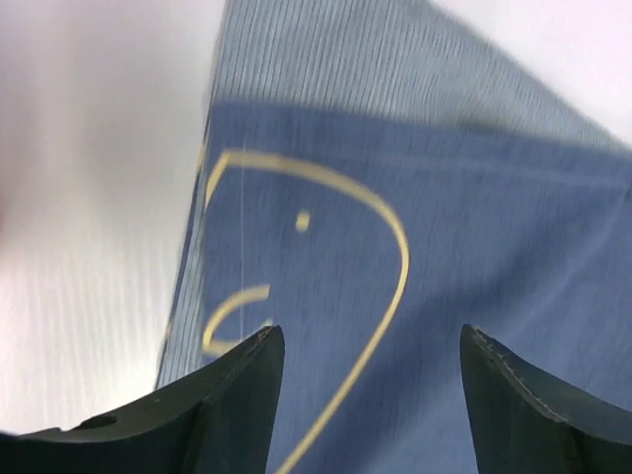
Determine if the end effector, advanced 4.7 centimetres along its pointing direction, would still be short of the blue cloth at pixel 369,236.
Yes.
